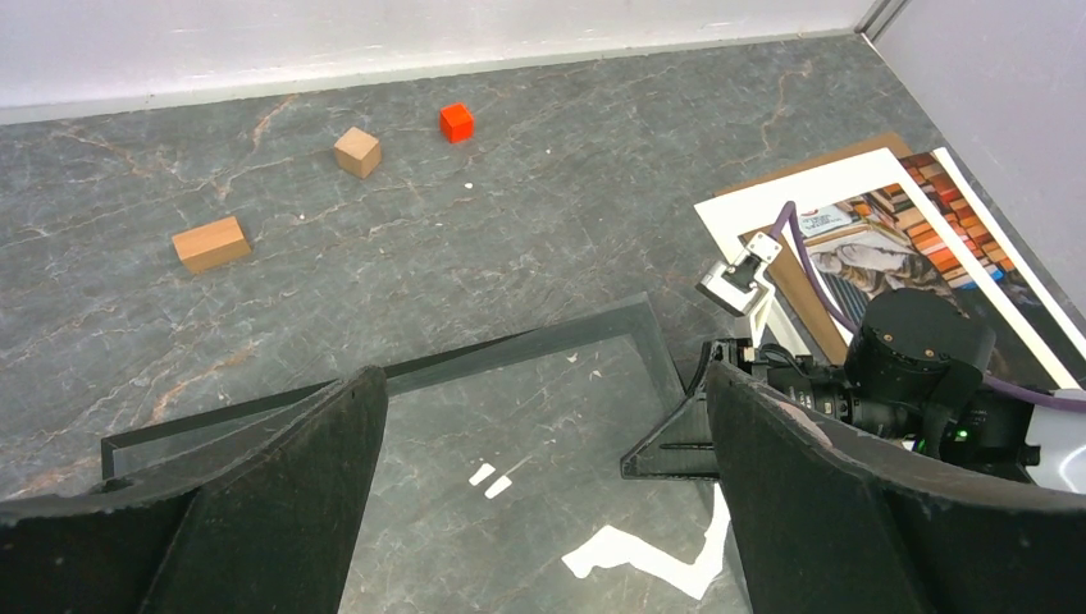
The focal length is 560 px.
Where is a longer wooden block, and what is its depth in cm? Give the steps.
Pixel: (213, 243)
Edge pixels: (204, 225), (218, 263)
Span in pixels = √((218 − 204)² + (263 − 225)²) = 40 px
True span ≈ 3.3 cm
Distance from the camera = focal length × true span / span in pixels = 560 × 3.3 / 40 = 46.2 cm
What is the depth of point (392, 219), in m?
0.516
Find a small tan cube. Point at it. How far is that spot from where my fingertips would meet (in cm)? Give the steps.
Where the fingertips would meet: at (544, 378), depth ≈ 14.9 cm
Small tan cube: at (356, 146), depth ≈ 50.8 cm
Ahead = object depth − fingertip depth = 50.8 − 14.9 = 35.9 cm
Right of the fingertips ≈ -17.8 cm
Down from the fingertips ≈ -16.9 cm
Total distance = √(ahead² + right² + down²) = √(35.9² + (-17.8)² + (-16.9)²) = 43.5 cm
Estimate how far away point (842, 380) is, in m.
0.373
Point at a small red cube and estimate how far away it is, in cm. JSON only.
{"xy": [457, 122], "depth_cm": 55.2}
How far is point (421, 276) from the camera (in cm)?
49.7
